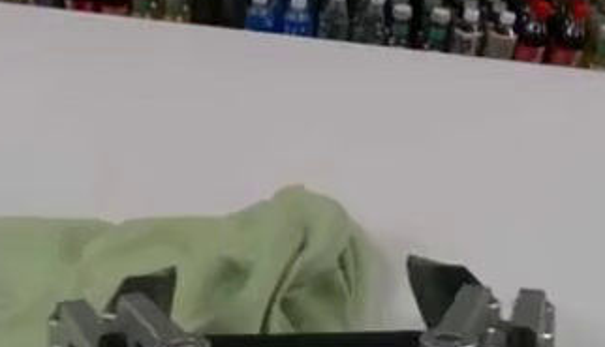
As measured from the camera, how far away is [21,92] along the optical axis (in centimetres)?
43.4

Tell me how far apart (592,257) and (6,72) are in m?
0.416

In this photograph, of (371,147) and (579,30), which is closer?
(371,147)

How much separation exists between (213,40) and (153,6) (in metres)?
0.848

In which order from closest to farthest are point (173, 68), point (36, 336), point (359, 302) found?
point (36, 336) → point (359, 302) → point (173, 68)

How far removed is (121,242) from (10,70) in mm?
240

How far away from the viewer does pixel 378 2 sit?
4.176 feet

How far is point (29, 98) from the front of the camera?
1.414 feet

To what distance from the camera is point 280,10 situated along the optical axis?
4.335 ft

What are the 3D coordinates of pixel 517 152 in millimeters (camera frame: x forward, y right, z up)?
(437, 149, 15)

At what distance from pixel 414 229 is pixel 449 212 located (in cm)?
3.0

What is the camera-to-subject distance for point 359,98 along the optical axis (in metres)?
0.476

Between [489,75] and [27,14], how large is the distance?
41.0 cm

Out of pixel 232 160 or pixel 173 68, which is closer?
pixel 232 160

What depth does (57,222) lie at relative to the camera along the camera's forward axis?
0.320 meters

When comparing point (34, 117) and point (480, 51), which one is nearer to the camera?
point (34, 117)

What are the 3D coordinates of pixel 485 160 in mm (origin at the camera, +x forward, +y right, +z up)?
(424, 123, 9)

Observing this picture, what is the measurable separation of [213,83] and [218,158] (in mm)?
99

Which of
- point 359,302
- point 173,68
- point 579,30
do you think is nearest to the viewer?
point 359,302

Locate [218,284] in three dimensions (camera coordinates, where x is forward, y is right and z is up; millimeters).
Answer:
(273, -37, -48)

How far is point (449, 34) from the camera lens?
1.312 m

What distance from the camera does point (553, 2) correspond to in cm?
136.0

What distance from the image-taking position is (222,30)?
55.2 cm
